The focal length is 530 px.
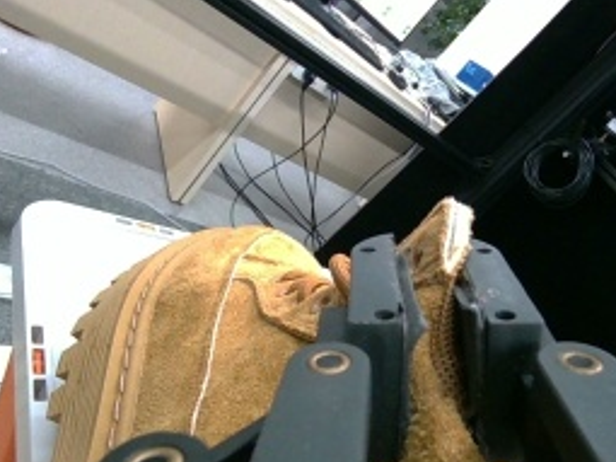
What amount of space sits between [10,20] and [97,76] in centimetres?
71.0

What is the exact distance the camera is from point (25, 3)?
4.231ft

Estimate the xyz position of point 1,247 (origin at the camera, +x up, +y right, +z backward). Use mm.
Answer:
(-39, -676, -1263)

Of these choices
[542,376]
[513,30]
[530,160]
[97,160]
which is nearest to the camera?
[542,376]

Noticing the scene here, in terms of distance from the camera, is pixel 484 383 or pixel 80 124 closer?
pixel 484 383

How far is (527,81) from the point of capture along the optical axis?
121.5cm

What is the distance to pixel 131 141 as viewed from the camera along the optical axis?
1857 millimetres

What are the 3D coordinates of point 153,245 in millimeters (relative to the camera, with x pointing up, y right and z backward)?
(-9, -91, -328)

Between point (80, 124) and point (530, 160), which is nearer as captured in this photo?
point (530, 160)

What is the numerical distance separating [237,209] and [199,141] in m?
0.325

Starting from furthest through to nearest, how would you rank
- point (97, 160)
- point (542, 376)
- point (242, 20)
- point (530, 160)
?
point (97, 160) → point (530, 160) → point (242, 20) → point (542, 376)

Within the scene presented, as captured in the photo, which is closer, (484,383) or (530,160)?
(484,383)

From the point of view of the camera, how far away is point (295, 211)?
1914mm

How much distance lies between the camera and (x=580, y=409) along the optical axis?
0.183ft

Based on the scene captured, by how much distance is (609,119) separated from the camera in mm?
1136

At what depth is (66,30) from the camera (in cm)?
134.8

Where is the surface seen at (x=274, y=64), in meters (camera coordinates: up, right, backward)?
(0.463, -0.089, -1.492)

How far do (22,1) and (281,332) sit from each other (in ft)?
4.635

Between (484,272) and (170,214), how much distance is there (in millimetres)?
1682

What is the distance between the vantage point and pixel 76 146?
166.2 cm

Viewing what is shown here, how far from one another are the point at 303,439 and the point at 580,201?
132.1 centimetres

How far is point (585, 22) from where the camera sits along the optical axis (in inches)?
44.26

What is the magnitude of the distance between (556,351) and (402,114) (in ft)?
3.784
